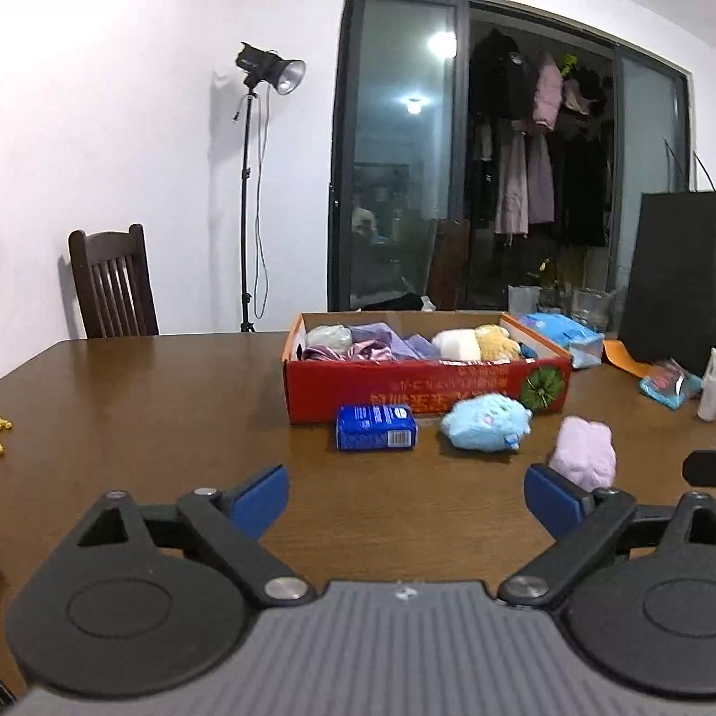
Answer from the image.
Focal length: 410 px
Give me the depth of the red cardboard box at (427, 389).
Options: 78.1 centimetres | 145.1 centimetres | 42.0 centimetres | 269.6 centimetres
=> 42.0 centimetres
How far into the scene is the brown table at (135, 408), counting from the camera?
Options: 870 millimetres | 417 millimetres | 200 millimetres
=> 417 millimetres
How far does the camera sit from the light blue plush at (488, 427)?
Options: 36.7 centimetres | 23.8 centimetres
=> 36.7 centimetres
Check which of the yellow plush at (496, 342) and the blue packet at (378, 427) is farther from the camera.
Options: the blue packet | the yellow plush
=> the yellow plush
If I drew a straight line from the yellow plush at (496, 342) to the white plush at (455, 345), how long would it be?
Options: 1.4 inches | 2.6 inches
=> 2.6 inches
